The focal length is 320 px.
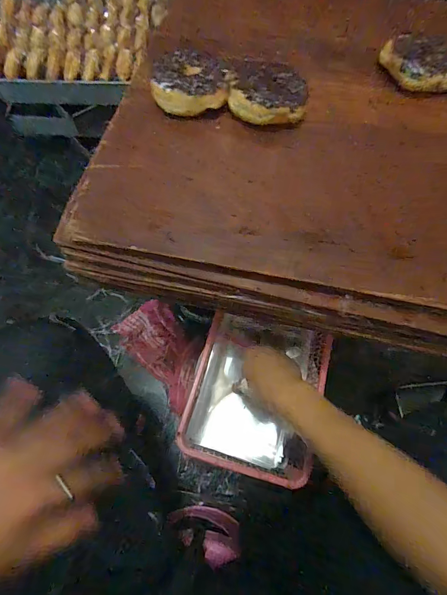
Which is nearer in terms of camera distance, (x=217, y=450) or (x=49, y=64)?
(x=217, y=450)

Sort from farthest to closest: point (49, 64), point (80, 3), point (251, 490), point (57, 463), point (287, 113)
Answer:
point (80, 3) > point (49, 64) > point (251, 490) > point (287, 113) > point (57, 463)

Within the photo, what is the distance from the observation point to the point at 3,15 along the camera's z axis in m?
0.795

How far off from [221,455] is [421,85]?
58.3cm

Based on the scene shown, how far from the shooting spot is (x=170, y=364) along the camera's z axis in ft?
2.373

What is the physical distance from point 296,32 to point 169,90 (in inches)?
9.91

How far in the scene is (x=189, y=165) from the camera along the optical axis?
435 millimetres

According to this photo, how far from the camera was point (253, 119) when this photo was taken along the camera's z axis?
40.3 centimetres

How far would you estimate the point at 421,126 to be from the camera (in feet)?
1.364

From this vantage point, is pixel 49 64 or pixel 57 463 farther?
pixel 49 64

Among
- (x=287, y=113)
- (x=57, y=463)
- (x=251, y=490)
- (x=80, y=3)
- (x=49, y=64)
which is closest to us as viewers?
(x=57, y=463)

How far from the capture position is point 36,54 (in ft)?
2.474

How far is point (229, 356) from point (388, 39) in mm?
528

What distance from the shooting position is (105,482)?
0.357m

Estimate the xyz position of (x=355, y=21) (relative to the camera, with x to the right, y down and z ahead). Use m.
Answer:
(0.196, -0.410, 0.474)

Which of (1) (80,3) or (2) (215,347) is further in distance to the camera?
(1) (80,3)

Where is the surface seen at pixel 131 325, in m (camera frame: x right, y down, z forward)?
(-0.227, 0.068, 0.783)

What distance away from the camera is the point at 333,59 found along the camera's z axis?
1.495ft

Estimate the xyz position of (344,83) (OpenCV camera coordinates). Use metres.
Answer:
(0.169, -0.299, 0.445)

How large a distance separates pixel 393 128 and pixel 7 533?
0.617 meters

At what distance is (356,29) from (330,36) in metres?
0.038

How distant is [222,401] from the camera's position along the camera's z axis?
20.42 inches

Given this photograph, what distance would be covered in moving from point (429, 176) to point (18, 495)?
56.9 cm
